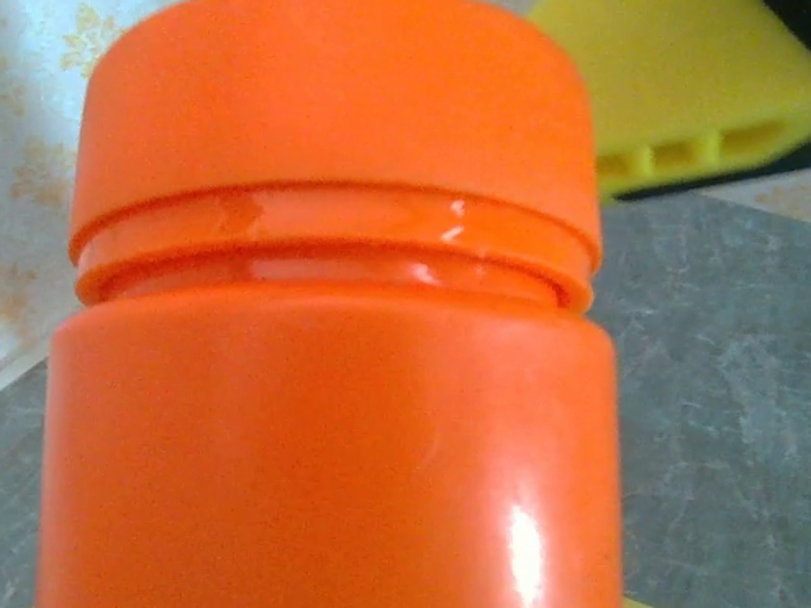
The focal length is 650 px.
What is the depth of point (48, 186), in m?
0.468
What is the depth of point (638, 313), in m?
0.451
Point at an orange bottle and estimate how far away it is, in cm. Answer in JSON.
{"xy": [331, 525], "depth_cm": 4.8}
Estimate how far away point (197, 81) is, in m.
0.054
